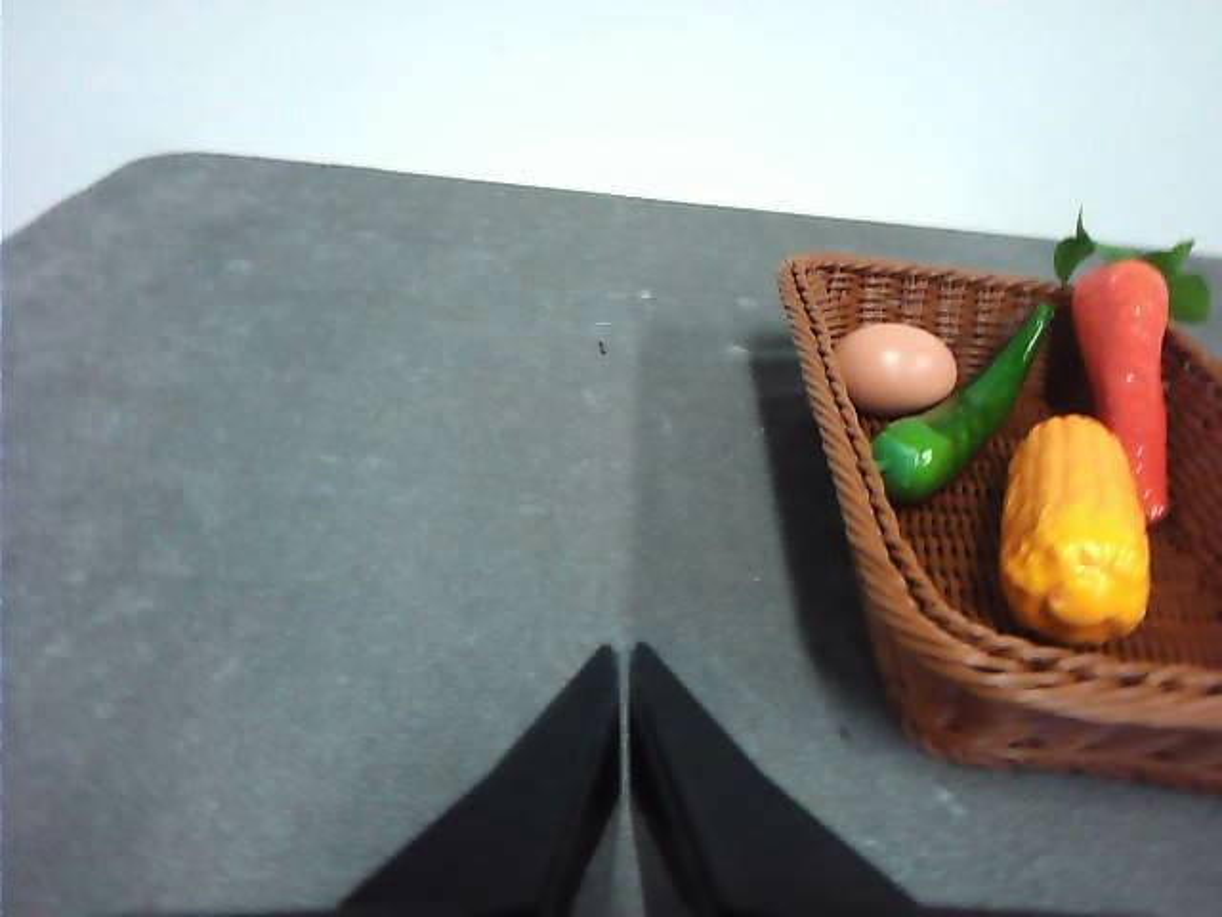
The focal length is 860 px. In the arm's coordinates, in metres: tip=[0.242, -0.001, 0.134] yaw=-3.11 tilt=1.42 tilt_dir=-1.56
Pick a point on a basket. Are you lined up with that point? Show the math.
Basket: pixel (898, 575)
Where the gripper would land if lowered vertically: below the image
Error right in the image ~ 0.079 m
Error up in the image ~ 0.099 m
Image right, in the arm's axes = (cos(yaw), sin(yaw)) = (cos(-3.11), sin(-3.11)) = (-1.000, -0.032)
Image up, in the arm's axes = (-sin(yaw), cos(yaw)) = (0.032, -1.000)
Move = error right * image right + error up * image up = 0.079 * (-1.000, -0.032) + 0.099 * (0.032, -1.000) = (-0.076, -0.102) m
Target = tip + move = (0.242, -0.001) + (-0.076, -0.102) = (0.166, -0.103) m
Distance to move = sqrt((-0.076)**2 + (-0.102)**2) = 0.127 m
Lined up (within 0.02 m)? 0.127 >= 0.02, so no
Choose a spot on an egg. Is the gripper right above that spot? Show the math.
Egg: pixel (896, 369)
Where the gripper would land if lowered vertically: below the image
Error right in the image ~ 0.133 m
Error up in the image ~ 0.277 m
Image right, in the arm's axes = (cos(yaw), sin(yaw)) = (cos(-3.11), sin(-3.11)) = (-1.000, -0.032)
Image up, in the arm's axes = (-sin(yaw), cos(yaw)) = (0.032, -1.000)
Move = error right * image right + error up * image up = 0.133 * (-1.000, -0.032) + 0.277 * (0.032, -1.000) = (-0.124, -0.281) m
Target = tip + move = (0.242, -0.001) + (-0.124, -0.281) = (0.118, -0.282) m
Distance to move = sqrt((-0.124)**2 + (-0.281)**2) = 0.307 m
Lined up (within 0.02 m)? 0.307 >= 0.02, so no
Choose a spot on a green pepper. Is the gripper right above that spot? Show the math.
Green pepper: pixel (955, 426)
Where the gripper would land if lowered vertically: below the image
Error right in the image ~ 0.144 m
Error up in the image ~ 0.229 m
Image right, in the arm's axes = (cos(yaw), sin(yaw)) = (cos(-3.11), sin(-3.11)) = (-1.000, -0.032)
Image up, in the arm's axes = (-sin(yaw), cos(yaw)) = (0.032, -1.000)
Move = error right * image right + error up * image up = 0.144 * (-1.000, -0.032) + 0.229 * (0.032, -1.000) = (-0.137, -0.234) m
Target = tip + move = (0.242, -0.001) + (-0.137, -0.234) = (0.105, -0.235) m
Distance to move = sqrt((-0.137)**2 + (-0.234)**2) = 0.271 m
Lined up (within 0.02 m)? 0.271 >= 0.02, so no
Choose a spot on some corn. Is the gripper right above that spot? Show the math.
Corn: pixel (1074, 530)
Where the gripper would land if lowered vertically: below the image
Error right in the image ~ 0.148 m
Error up in the image ~ 0.136 m
Image right, in the arm's axes = (cos(yaw), sin(yaw)) = (cos(-3.11), sin(-3.11)) = (-1.000, -0.032)
Image up, in the arm's axes = (-sin(yaw), cos(yaw)) = (0.032, -1.000)
Move = error right * image right + error up * image up = 0.148 * (-1.000, -0.032) + 0.136 * (0.032, -1.000) = (-0.144, -0.141) m
Target = tip + move = (0.242, -0.001) + (-0.144, -0.141) = (0.098, -0.142) m
Distance to move = sqrt((-0.144)**2 + (-0.141)**2) = 0.202 m
Lined up (within 0.02 m)? 0.202 >= 0.02, so no
